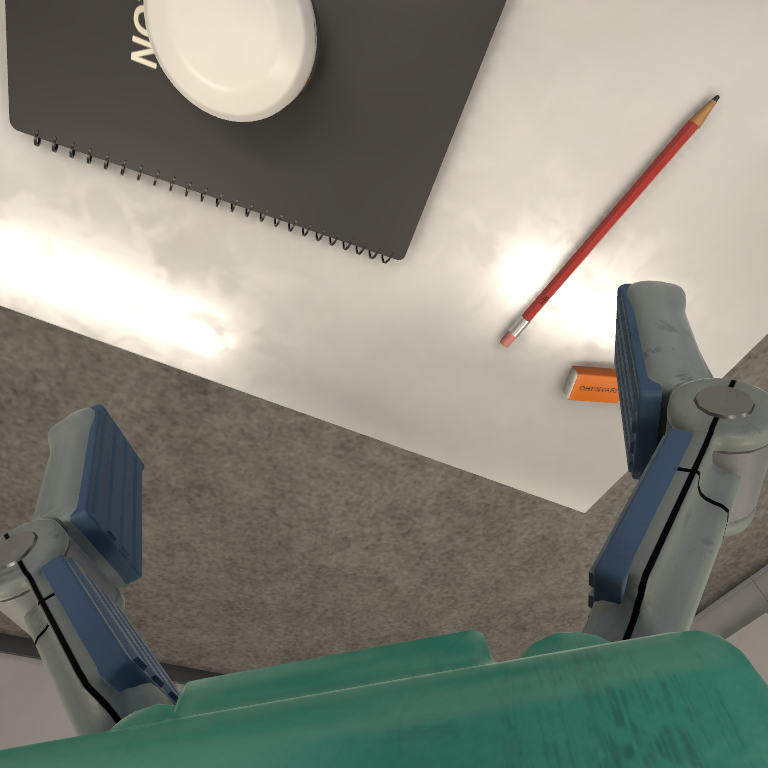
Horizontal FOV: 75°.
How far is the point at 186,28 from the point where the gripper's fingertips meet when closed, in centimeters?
15.1

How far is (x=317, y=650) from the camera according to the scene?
77.17 inches

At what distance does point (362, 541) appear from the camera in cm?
161.1

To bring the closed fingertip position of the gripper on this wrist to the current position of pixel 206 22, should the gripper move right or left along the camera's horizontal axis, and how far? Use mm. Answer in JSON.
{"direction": "left", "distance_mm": 57}

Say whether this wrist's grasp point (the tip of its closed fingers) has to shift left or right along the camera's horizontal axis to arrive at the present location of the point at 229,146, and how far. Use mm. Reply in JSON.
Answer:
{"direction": "left", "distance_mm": 74}

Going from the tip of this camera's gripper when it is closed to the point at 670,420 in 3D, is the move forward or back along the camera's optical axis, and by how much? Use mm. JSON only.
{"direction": "back", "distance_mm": 47}

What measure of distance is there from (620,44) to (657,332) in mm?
232

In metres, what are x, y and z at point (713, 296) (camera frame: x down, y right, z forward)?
(-0.058, 0.220, 0.331)

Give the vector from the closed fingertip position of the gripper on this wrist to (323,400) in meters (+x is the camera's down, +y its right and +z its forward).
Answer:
(0.012, -0.038, 0.235)

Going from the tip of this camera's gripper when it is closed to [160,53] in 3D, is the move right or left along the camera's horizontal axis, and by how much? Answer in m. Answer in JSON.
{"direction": "left", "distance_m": 0.077}

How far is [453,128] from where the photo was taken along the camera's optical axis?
0.842 feet

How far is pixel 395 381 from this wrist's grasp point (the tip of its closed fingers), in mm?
230

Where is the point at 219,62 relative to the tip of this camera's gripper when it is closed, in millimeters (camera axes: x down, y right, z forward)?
(-118, -55, 57)

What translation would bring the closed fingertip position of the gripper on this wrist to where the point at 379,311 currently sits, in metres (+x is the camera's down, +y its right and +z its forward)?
(-0.047, 0.003, 0.198)

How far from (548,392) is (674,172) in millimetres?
159

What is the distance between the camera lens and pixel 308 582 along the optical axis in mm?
1716

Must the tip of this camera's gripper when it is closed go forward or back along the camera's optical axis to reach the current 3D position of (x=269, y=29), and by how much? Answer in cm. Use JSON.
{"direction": "forward", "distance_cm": 5.2}

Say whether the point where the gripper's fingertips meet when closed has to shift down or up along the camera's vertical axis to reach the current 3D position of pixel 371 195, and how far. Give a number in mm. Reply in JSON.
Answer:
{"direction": "up", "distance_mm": 103}

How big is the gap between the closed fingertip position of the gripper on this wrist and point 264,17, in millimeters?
144

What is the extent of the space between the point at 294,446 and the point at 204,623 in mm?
928
